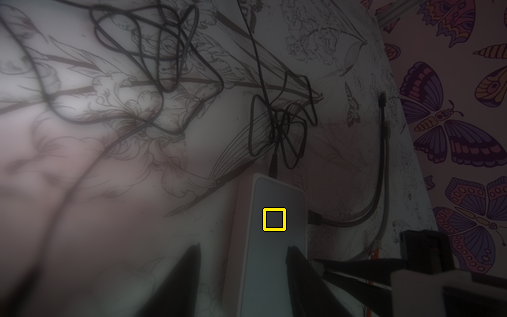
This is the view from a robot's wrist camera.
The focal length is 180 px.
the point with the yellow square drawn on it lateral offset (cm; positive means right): 2.8
